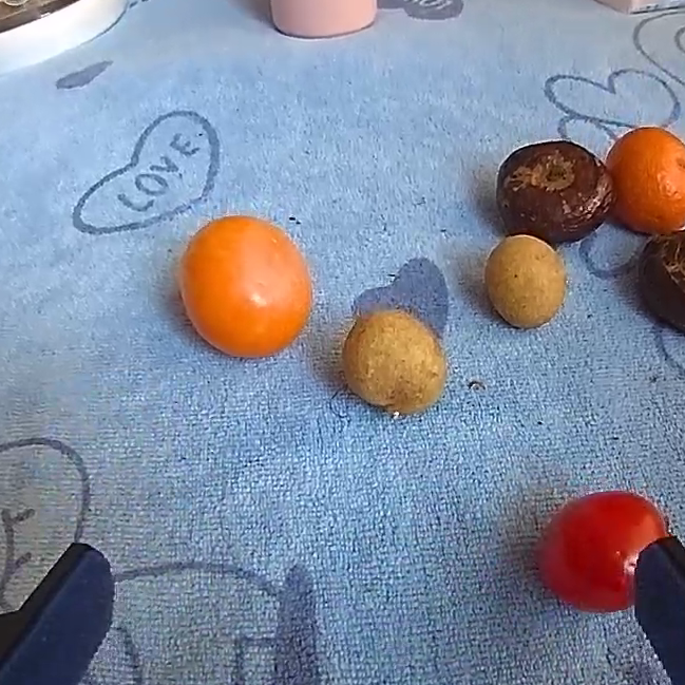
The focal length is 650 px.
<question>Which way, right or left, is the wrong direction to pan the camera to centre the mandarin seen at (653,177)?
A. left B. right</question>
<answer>A</answer>
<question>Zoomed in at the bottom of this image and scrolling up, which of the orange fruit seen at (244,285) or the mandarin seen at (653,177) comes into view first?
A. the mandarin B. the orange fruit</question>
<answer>B</answer>
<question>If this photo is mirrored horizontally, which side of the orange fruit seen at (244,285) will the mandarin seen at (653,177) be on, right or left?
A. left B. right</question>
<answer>A</answer>
